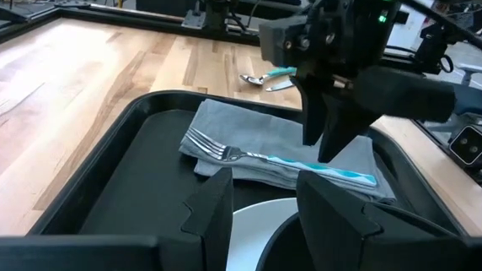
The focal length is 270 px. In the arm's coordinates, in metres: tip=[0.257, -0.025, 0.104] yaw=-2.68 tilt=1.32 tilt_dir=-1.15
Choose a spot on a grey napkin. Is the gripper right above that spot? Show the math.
Grey napkin: pixel (281, 142)
Spot straight below the gripper: below the image
Error right in the image ≈ 0.062 m
Error up in the image ≈ 0.201 m
Image right, in the arm's axes = (cos(yaw), sin(yaw)) = (cos(-2.68), sin(-2.68)) = (-0.895, -0.445)
Image up, in the arm's axes = (-sin(yaw), cos(yaw)) = (0.445, -0.895)
Move = error right * image right + error up * image up = 0.062 * (-0.895, -0.445) + 0.201 * (0.445, -0.895) = (0.034, -0.207) m
Goal = tip + move = (0.257, -0.025) + (0.034, -0.207) = (0.291, -0.232) m
Distance to move = sqrt(0.034^2 + (-0.207)^2) = 0.210 m
Lined up (within 0.02 m)? 0.210 >= 0.02, so no
